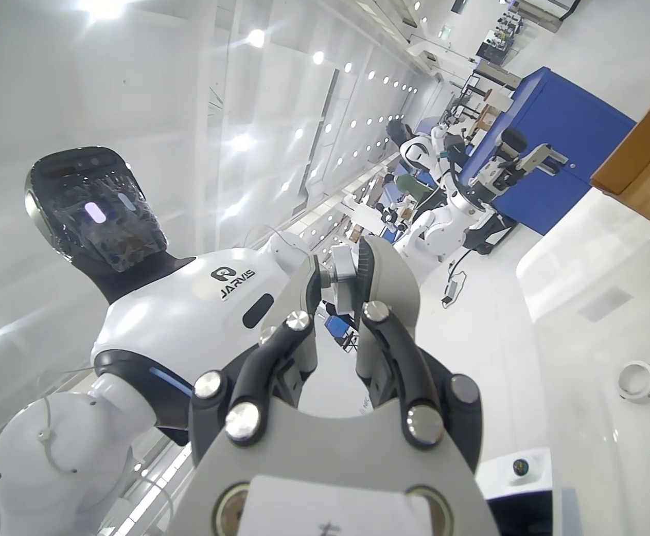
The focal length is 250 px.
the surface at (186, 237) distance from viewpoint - 4.612 m
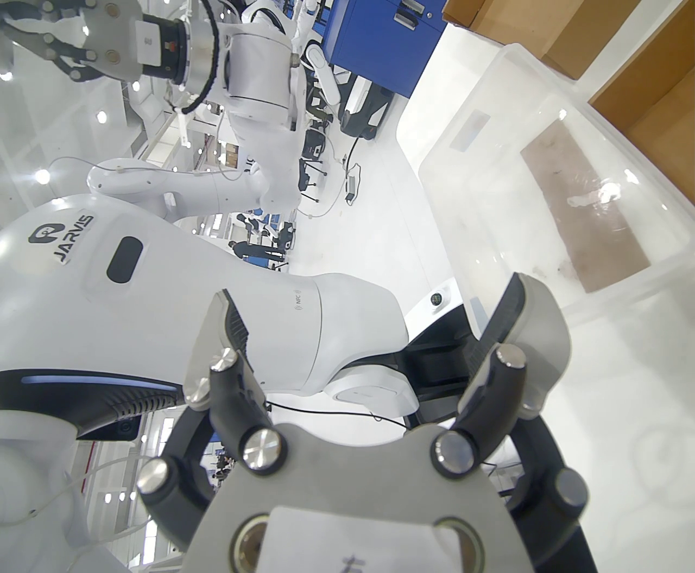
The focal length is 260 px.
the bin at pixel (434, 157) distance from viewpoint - 0.409 m
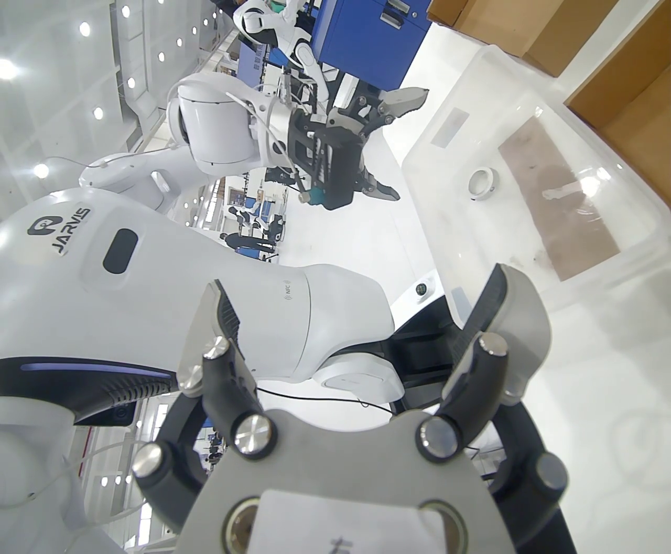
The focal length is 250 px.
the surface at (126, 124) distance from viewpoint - 3.892 m
